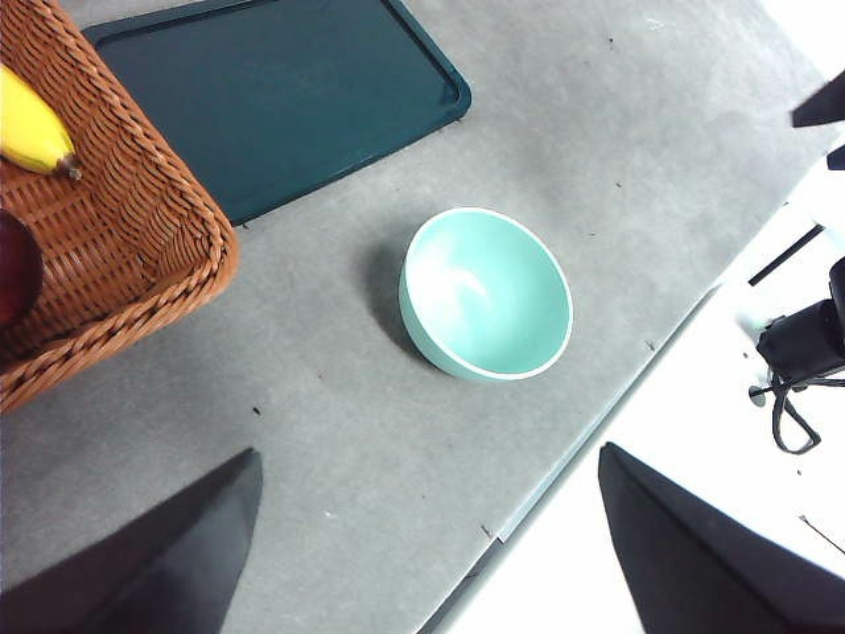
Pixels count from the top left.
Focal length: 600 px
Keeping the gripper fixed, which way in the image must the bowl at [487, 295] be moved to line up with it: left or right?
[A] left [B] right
A
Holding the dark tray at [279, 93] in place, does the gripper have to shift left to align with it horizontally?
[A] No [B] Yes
B
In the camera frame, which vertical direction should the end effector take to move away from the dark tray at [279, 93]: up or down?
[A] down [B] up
A
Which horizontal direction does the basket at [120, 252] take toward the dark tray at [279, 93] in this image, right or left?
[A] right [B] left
A
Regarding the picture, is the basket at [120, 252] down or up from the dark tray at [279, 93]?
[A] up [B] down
B
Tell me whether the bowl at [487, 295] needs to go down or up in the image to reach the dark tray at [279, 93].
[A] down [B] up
B
